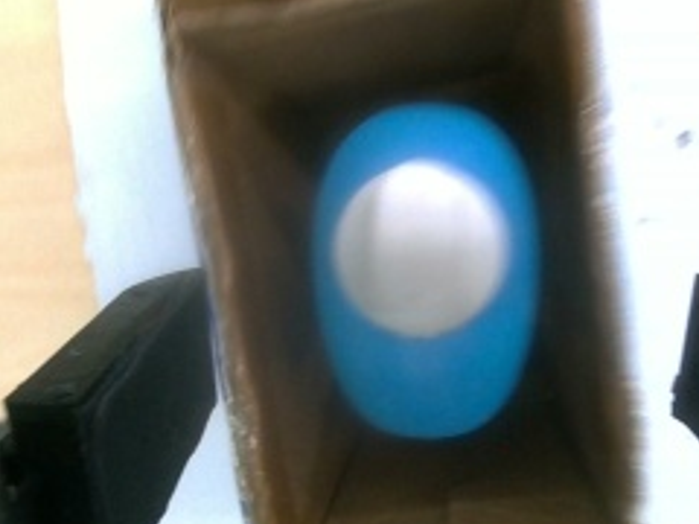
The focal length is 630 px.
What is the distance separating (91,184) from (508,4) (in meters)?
0.25

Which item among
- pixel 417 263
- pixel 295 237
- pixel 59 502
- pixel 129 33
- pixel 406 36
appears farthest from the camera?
pixel 129 33

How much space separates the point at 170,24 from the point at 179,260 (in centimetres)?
20.0

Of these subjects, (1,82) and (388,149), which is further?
(1,82)

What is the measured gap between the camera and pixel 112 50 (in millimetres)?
340

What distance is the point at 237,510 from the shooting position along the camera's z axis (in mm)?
342

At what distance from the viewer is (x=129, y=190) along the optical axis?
343 millimetres

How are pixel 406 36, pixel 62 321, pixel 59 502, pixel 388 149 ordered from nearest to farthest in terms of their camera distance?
pixel 59 502 → pixel 388 149 → pixel 406 36 → pixel 62 321

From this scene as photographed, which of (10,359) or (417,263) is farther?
(10,359)

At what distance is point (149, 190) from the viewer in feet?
1.12

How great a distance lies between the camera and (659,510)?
0.30 metres

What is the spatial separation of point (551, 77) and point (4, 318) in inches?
13.07

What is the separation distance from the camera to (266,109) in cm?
21.9

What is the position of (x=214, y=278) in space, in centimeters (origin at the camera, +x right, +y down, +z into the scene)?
(-3.3, 0.4, 15.8)

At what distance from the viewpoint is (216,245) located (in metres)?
0.16

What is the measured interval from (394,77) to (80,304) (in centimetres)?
22.8

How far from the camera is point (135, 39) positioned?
0.34m

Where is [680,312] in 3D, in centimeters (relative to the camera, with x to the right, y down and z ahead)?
(16.1, 2.5, 29.8)

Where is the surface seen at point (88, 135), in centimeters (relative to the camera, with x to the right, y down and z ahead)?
(-13.9, -6.8, 34.6)

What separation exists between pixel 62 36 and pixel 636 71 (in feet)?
0.98

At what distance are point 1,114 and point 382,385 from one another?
12.50 inches

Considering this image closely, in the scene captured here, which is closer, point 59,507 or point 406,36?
point 59,507

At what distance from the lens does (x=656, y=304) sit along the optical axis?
0.979 ft
